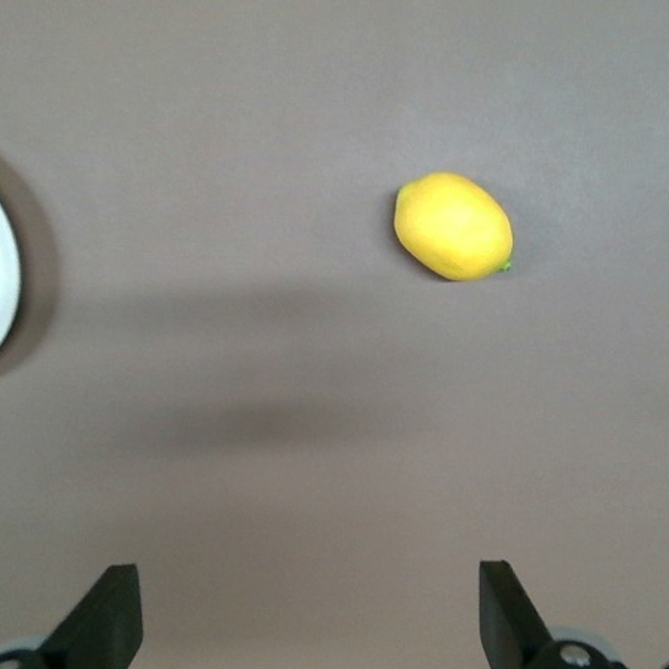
From the lens, the lemon at x=453, y=227 is about 37.7 cm away.
Measured across, the lemon at x=453, y=227 comes to 7.6 cm.
